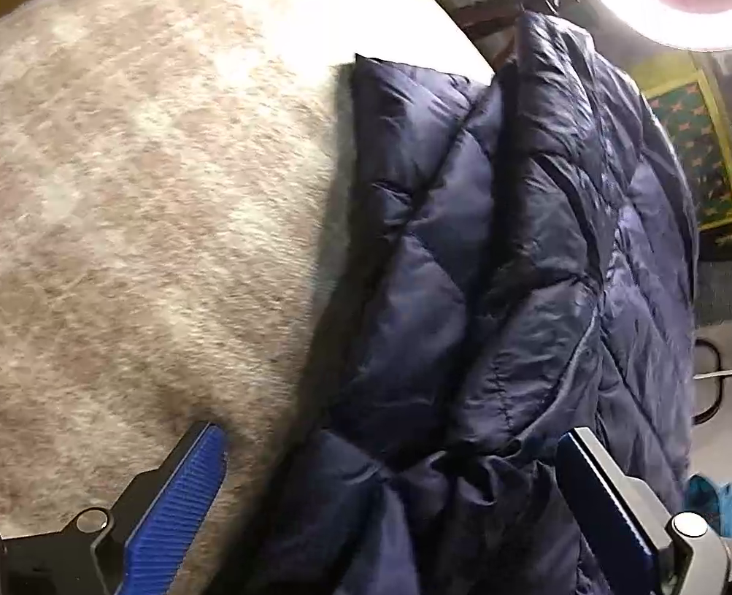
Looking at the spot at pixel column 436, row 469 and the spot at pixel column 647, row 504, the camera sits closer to the spot at pixel column 647, row 504.
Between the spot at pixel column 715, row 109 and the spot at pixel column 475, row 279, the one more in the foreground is the spot at pixel column 475, row 279.
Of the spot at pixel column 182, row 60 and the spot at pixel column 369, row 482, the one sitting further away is the spot at pixel column 182, row 60.
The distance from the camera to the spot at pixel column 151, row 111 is 0.13 m.
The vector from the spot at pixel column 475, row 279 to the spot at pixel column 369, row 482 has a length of 0.08 m.
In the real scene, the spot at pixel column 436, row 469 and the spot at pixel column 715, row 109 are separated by 0.86 m, point to point.
